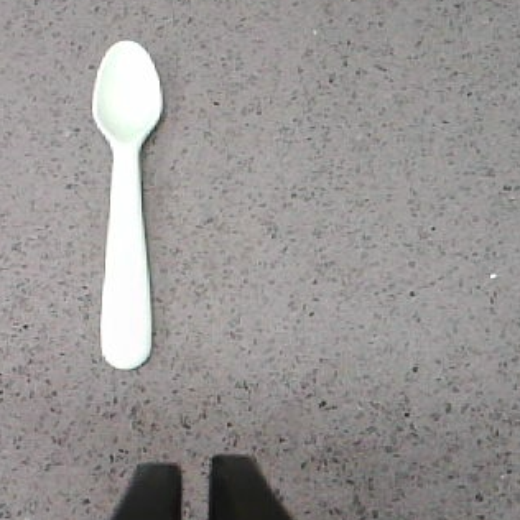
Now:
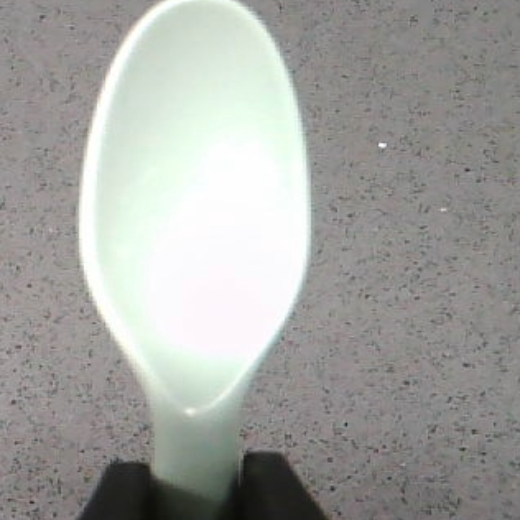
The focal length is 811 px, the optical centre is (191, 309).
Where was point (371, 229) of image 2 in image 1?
[478, 24]
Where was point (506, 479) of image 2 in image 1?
out of view
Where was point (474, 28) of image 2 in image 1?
out of view
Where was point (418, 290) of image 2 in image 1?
out of view
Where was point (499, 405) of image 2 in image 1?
out of view
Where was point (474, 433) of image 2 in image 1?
out of view
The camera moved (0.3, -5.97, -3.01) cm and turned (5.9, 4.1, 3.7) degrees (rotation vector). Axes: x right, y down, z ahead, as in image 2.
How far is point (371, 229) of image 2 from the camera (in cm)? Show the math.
Same point in image 1: (478, 24)
Lens distortion: small
Corrected for the turn = (478, 24) rotated by (-5.9, -4.1, -3.7) degrees = (391, 105)
Parallax in y = 105 - 229 = -124 px
Pixels from centre = 105 - 309 = -204 px
Depth = (focal length × move down - pixels from centre × move ahead) / parallax = (811 × (-5.97) - (-204) × (-3.01)) / (-124) = (-4841.67 - 614.04) / (-124) = -5455.71 / (-124) = 44.0 cm
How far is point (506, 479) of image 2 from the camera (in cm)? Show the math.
Same point in image 1: out of view, so can't triangulate
Depth ≈ 38.3 cm
